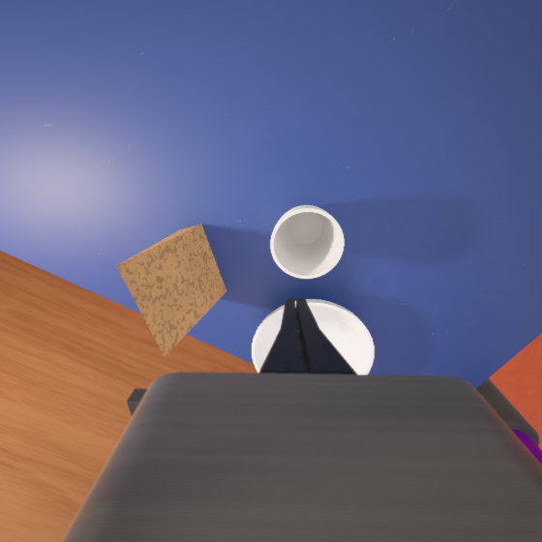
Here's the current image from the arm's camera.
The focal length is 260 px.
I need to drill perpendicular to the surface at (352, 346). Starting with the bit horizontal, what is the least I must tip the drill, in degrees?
48 degrees
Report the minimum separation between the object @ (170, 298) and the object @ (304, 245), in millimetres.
84 mm
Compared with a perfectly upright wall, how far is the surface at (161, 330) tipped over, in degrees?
14 degrees
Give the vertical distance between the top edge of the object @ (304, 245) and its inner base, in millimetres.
60 mm
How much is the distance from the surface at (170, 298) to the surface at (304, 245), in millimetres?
137 mm
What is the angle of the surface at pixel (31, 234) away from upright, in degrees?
90 degrees
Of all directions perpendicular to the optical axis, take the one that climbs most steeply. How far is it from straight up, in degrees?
67 degrees
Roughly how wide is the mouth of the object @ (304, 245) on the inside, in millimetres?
52 mm
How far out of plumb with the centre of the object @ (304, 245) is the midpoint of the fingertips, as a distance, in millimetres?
19 mm
